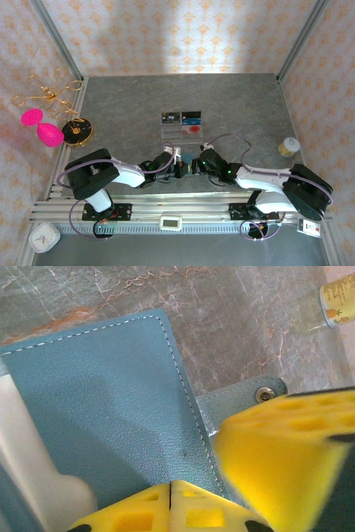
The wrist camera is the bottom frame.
the card holder at pixel x=99, y=397 range from camera: 0.09 metres
the spot at x=339, y=360 camera depth: 0.44 metres
line length the spot at x=41, y=497 to the card holder at pixel x=99, y=397: 0.04 metres
the spot at x=166, y=403 depth value: 0.10 metres
the spot at x=192, y=428 depth (from camera): 0.10 metres
